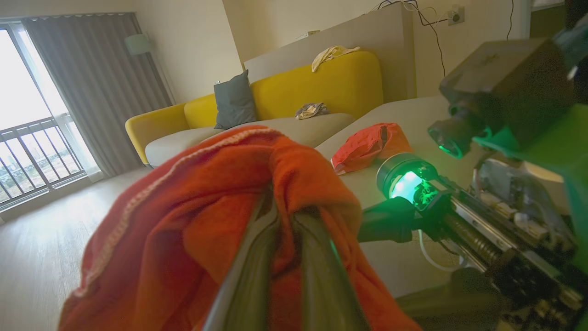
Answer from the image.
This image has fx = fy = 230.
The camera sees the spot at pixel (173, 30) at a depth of 254 centimetres.
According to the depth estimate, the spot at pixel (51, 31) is 229 centimetres from the camera.
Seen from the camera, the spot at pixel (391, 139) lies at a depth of 53 centimetres.
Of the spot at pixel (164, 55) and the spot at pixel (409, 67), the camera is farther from the spot at pixel (164, 55).
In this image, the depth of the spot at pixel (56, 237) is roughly 152 centimetres.
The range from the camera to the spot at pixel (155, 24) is 269 centimetres.
